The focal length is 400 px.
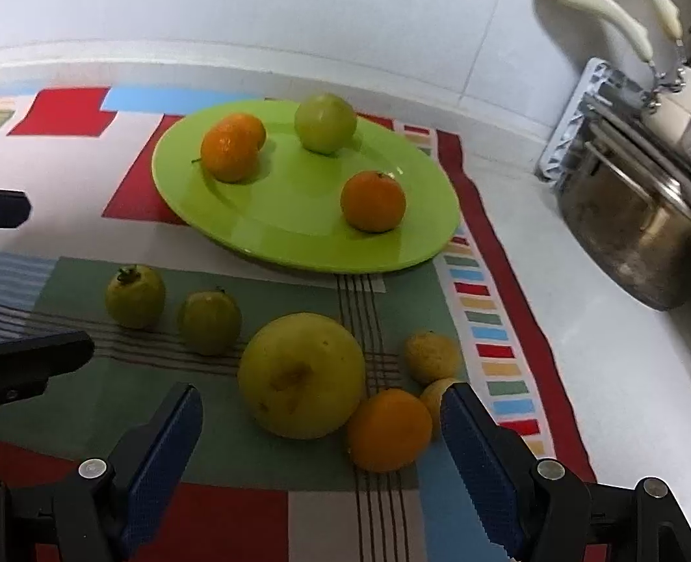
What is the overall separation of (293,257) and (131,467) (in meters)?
0.14

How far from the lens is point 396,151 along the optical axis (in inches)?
12.99

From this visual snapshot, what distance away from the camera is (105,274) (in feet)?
0.61

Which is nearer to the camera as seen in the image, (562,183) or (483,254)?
(483,254)

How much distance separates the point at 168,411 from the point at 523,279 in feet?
0.86

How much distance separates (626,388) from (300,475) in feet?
0.77

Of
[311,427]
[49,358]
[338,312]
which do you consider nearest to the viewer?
[49,358]

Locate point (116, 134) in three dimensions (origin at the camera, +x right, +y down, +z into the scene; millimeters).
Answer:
(-191, -124, 281)

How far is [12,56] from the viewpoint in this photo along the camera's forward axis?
0.889 feet

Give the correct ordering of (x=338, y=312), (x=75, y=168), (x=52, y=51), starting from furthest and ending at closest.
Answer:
(x=52, y=51)
(x=75, y=168)
(x=338, y=312)

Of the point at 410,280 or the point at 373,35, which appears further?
the point at 373,35

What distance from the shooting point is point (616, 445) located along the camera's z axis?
0.19 meters

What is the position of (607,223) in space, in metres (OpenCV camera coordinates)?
(0.245, -0.052, 0.313)

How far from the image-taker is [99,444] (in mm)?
127

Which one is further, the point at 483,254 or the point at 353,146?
the point at 353,146

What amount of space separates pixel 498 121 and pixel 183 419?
17.09 inches

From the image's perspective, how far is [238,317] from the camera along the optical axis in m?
0.17

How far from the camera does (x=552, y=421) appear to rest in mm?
192

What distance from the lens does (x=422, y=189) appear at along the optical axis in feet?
0.97

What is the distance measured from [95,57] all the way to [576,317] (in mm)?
493

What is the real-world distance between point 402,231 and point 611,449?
0.638 ft

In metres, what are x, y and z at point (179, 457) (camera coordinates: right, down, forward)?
(-0.042, 0.046, 0.091)

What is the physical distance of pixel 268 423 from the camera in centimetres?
13.4
